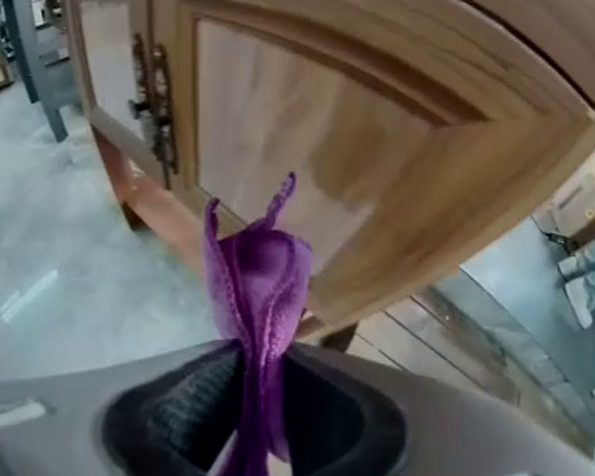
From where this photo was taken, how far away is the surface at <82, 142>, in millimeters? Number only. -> 752
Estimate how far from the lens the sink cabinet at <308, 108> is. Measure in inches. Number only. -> 5.4
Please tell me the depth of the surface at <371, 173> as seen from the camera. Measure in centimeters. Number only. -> 14.4
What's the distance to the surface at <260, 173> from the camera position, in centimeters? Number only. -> 19.6
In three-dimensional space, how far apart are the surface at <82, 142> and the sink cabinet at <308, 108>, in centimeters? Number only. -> 121.2
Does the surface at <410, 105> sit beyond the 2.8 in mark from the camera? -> yes
